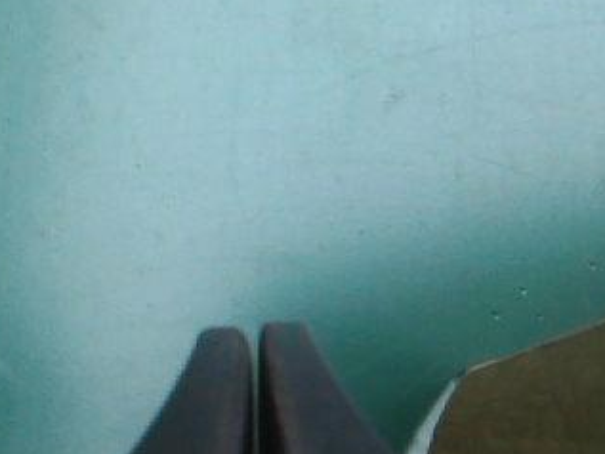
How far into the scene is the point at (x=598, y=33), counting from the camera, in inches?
14.1 inches
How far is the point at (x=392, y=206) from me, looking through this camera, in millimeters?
320 millimeters
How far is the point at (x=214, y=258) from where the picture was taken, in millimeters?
297 millimeters
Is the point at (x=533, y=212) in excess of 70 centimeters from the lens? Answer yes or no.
no
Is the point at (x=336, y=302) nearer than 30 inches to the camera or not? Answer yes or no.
yes
